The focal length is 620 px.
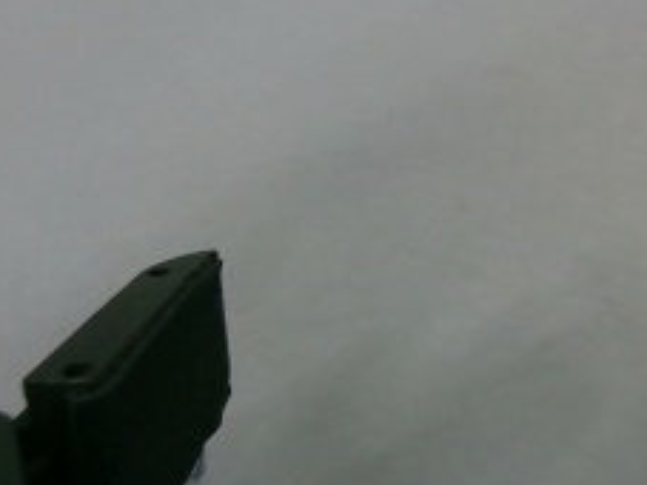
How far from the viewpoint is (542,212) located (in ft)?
0.43

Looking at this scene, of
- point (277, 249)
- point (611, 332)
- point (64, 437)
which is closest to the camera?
point (64, 437)

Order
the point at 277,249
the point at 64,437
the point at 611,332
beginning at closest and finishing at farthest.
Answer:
the point at 64,437 < the point at 611,332 < the point at 277,249

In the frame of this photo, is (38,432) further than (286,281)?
No

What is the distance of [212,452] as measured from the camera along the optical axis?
12.0cm

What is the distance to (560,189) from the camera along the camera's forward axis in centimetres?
13.2

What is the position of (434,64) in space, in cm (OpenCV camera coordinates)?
(2.9, -4.5, 15.4)

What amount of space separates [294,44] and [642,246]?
10.1 centimetres

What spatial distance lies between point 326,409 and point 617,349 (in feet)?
0.19

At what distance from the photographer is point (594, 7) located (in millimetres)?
154

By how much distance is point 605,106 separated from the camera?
140 millimetres

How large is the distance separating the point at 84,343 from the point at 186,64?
11.3cm

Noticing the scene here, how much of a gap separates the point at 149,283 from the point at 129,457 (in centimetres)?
2.4

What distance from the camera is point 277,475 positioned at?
0.12m

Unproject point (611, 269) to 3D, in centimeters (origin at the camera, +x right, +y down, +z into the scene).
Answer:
(6.0, 0.6, 12.2)

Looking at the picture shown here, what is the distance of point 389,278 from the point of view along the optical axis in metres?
0.13

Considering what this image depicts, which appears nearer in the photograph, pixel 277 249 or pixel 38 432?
pixel 38 432

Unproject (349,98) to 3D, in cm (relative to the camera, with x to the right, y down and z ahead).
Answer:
(0.7, -3.6, 15.4)

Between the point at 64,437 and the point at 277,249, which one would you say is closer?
the point at 64,437

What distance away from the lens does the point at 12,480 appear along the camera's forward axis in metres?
0.06

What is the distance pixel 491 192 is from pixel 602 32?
0.06 meters

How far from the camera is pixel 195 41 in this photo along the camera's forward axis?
0.563 feet

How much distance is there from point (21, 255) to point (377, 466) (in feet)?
0.31
